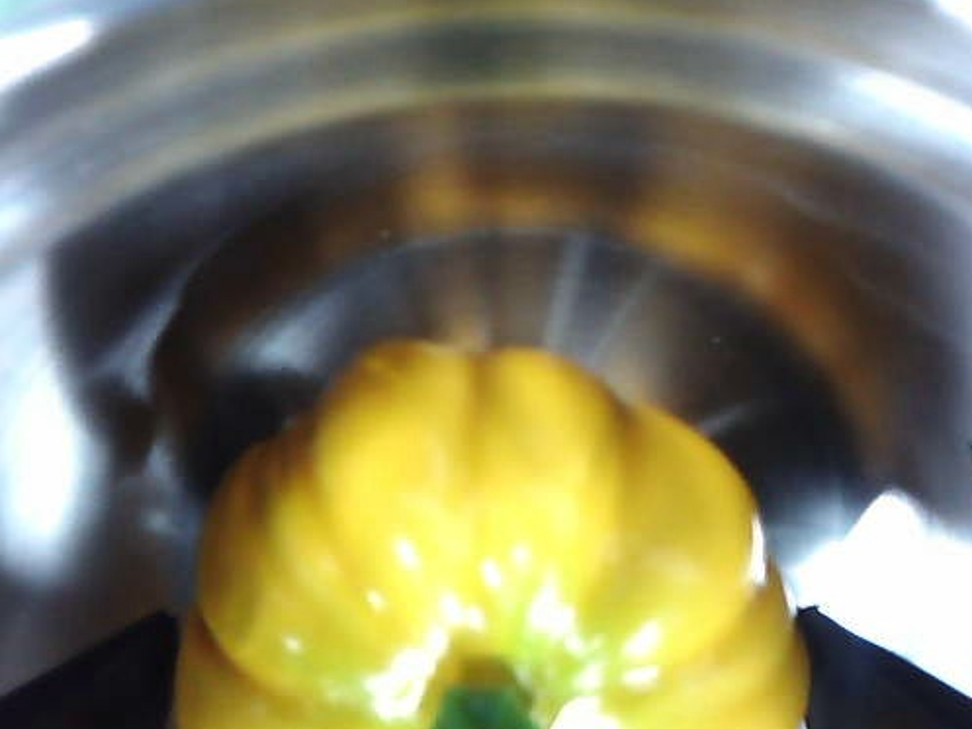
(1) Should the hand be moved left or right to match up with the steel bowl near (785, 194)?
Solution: Right, I think.
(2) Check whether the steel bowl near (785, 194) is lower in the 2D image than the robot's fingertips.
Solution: No.
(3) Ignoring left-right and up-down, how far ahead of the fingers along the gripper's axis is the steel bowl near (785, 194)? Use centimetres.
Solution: Approximately 3.7 centimetres.
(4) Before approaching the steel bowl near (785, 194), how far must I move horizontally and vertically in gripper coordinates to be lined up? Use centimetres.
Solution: You'd move 4.6 centimetres to the right and 5.6 centimetres up.
